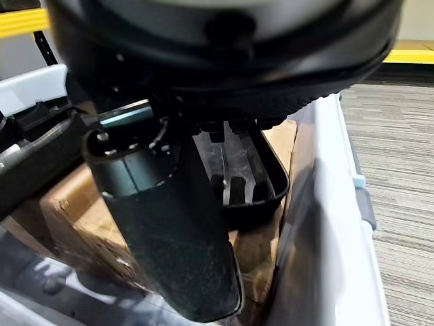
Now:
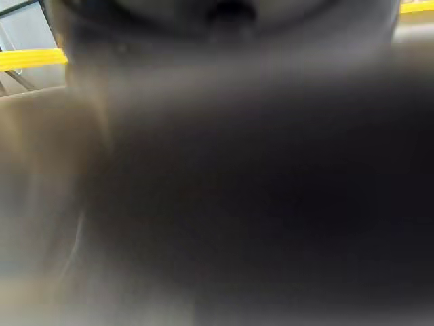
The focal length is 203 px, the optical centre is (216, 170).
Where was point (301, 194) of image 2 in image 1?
out of view
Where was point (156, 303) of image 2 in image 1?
out of view
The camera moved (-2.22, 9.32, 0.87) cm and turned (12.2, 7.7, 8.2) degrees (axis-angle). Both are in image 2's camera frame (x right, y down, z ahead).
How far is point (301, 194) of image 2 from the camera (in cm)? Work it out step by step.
Same point in image 1: out of view, so can't triangulate
Estimated depth: about 6.7 cm
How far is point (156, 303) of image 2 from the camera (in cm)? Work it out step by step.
Same point in image 1: out of view, so can't triangulate
Estimated depth: about 6.0 cm
